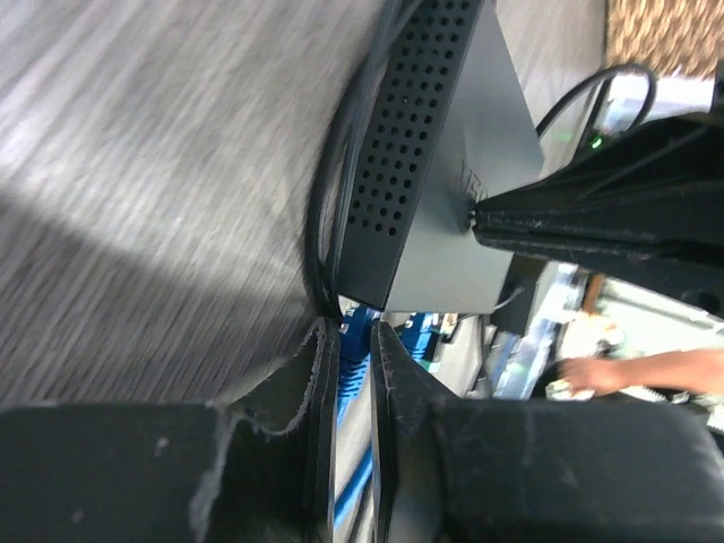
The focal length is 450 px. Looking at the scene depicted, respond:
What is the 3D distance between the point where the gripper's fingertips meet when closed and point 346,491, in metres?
0.10

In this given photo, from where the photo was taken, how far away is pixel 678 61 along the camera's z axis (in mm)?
463

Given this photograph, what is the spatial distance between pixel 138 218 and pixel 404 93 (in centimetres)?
8.8

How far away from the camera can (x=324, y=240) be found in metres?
0.14

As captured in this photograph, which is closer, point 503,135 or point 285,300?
point 285,300

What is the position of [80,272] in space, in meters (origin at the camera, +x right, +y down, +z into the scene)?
(-0.050, 0.000, 0.078)

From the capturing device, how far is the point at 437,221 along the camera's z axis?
0.488ft

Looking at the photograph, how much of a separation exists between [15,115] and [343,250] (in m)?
0.09

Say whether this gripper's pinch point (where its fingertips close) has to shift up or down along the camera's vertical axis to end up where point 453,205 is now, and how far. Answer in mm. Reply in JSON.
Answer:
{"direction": "up", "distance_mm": 42}

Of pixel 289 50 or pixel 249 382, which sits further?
pixel 249 382

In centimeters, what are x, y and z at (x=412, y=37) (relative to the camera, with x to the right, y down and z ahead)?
(1.5, -7.3, 13.7)

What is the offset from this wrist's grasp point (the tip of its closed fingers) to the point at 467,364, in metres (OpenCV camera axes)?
(0.092, 0.059, 0.226)

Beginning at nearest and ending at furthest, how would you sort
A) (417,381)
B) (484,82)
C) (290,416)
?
(290,416) → (417,381) → (484,82)

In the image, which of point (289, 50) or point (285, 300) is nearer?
point (289, 50)

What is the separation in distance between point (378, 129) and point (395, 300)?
54mm

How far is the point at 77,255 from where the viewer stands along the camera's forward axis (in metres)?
0.08

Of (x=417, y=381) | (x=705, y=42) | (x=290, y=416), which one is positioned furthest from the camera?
(x=705, y=42)

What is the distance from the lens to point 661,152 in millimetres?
150

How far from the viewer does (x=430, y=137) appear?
132 mm

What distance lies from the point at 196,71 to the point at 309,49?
3.5 centimetres

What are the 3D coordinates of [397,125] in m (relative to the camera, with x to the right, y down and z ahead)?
(0.011, -0.046, 0.137)

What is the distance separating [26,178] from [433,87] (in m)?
0.11

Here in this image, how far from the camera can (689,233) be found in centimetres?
12.5

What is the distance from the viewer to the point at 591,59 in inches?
17.28

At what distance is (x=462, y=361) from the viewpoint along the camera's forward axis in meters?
0.35

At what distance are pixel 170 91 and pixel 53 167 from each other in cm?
2.5

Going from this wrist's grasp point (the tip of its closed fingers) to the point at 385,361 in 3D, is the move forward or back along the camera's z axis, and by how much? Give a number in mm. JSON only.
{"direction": "back", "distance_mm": 46}
